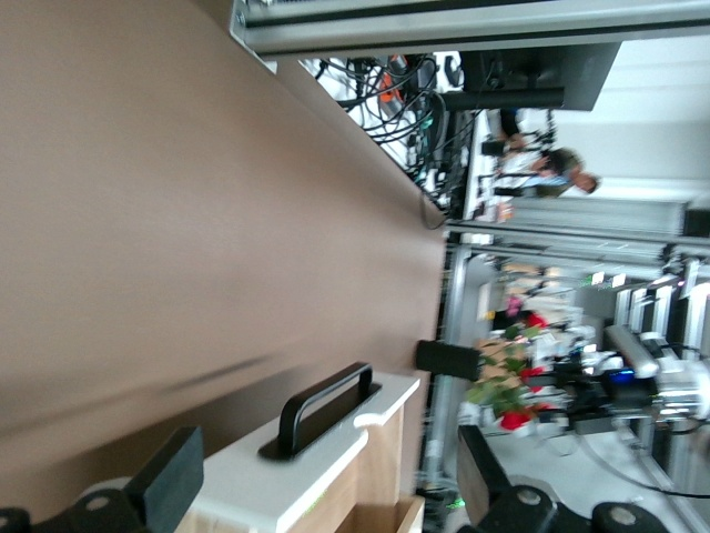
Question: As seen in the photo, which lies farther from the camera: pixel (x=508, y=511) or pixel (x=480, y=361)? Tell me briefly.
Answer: Comparing pixel (x=508, y=511) with pixel (x=480, y=361), the object at greater depth is pixel (x=480, y=361).

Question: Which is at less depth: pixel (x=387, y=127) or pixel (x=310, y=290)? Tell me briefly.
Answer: Checking pixel (x=387, y=127) against pixel (x=310, y=290), the one with less depth is pixel (x=310, y=290).

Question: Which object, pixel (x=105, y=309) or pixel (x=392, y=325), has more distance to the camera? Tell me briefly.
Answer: Between pixel (x=105, y=309) and pixel (x=392, y=325), the one lying at greater depth is pixel (x=392, y=325).

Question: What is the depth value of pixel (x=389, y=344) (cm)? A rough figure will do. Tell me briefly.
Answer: Measured from the camera, pixel (x=389, y=344) is 107 cm away.

